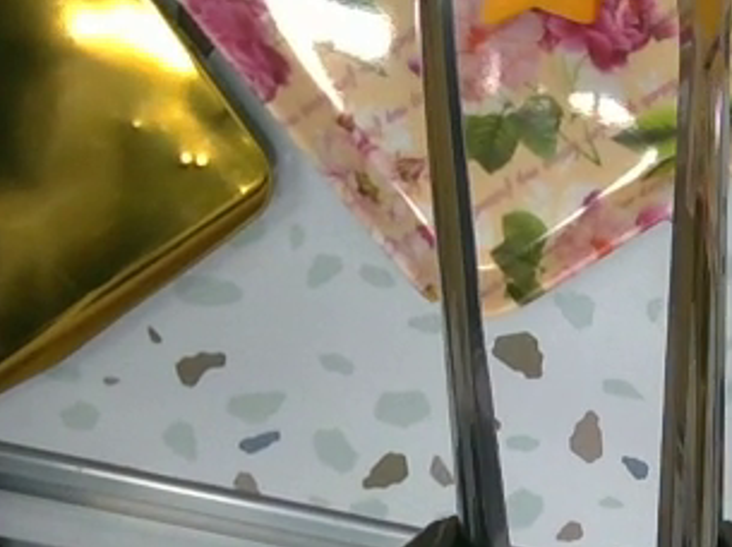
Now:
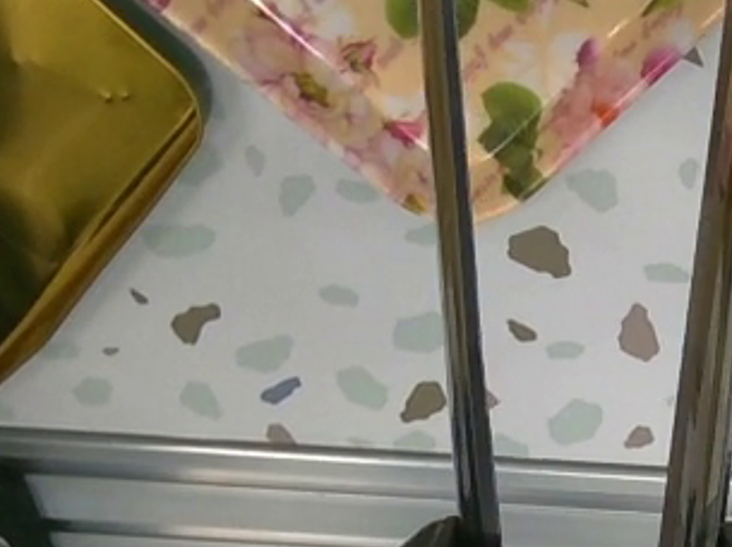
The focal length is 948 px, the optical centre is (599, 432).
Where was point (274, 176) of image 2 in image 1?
[309, 252]
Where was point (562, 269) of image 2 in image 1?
[535, 372]
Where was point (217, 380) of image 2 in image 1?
[202, 423]
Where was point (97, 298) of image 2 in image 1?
[115, 331]
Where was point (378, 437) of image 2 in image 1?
[337, 499]
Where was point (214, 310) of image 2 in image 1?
[220, 359]
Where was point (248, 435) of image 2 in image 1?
[216, 479]
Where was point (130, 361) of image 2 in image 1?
[126, 393]
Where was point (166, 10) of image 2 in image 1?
[269, 104]
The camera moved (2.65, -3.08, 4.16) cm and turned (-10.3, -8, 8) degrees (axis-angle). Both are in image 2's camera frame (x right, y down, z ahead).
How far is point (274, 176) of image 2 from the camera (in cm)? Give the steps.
Match in image 1: (309, 252)
Lens distortion: small
Without the rotation = (309, 252) rotated by (10.3, 8, -8) degrees = (404, 112)
Shift in x = 404 - 274 = 130 px
Pixels from centre = 404 - 599 = -195 px
Depth = (focal length * move right - pixels from centre * move ahead) / shift = (948 * 2.65 - (-195) * 4.16) / 130 = (2512.2 - (-811.2)) / 130 = 3323.4 / 130 = 25.6 cm
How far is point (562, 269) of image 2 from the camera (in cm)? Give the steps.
Match in image 1: (535, 372)
Lens distortion: small
Without the rotation = (535, 372) rotated by (10.3, 8, -8) degrees = (647, 198)
Shift in x = 647 - 562 = 85 px
Pixels from centre = 647 - 599 = 48 px
Depth = (focal length * move right - pixels from centre * move ahead) / shift = (948 * 2.65 - 48 * 4.16) / 85 = (2512.2 - 199.68) / 85 = 2312.52 / 85 = 27.2 cm
